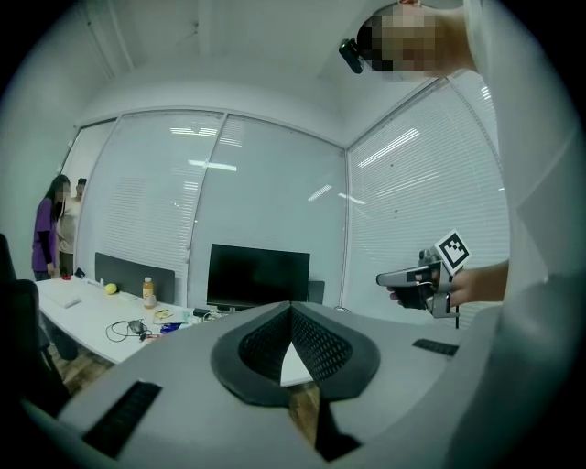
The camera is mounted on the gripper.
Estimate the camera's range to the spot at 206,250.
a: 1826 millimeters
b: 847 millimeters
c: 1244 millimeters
b
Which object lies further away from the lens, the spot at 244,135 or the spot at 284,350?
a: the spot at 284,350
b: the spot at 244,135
b
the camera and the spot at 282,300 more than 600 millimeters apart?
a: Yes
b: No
a
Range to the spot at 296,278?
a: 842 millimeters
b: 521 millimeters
a
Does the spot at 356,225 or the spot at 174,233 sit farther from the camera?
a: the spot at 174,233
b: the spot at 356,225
b
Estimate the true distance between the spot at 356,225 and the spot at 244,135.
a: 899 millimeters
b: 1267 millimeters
b
